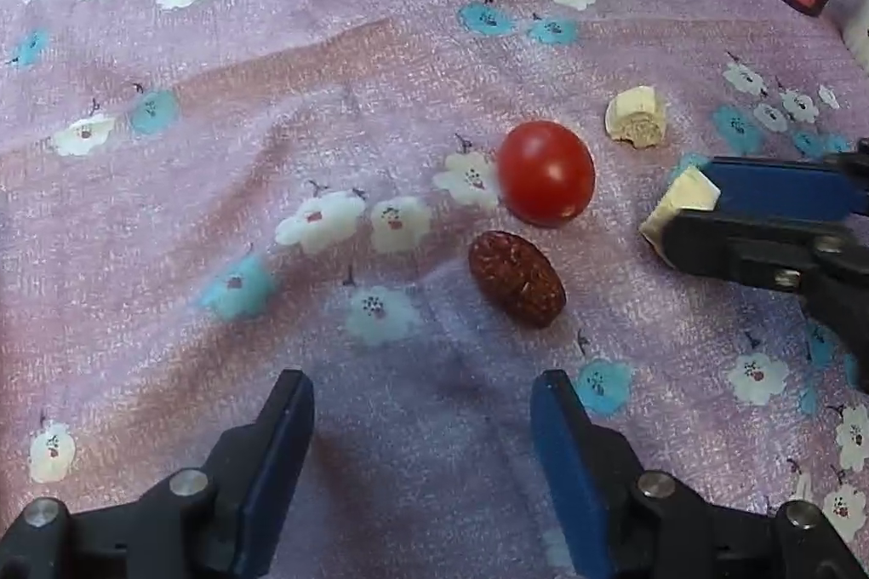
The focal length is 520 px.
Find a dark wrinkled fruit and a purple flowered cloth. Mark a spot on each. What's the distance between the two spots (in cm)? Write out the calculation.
Dark wrinkled fruit: pixel (511, 268), depth: about 13.5 cm
Purple flowered cloth: pixel (208, 88), depth: about 17.5 cm
Gap in the image plane: about 12.0 cm
Depth gap = 17.5 - 13.5 = 4.0 cm
Distance = sqrt(gap in the image plane^2 + depth gap^2) = sqrt(12.0^2 + 4.0^2) = 12.6 cm
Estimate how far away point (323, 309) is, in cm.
14.1
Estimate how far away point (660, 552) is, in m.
0.060
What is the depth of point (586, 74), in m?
0.193
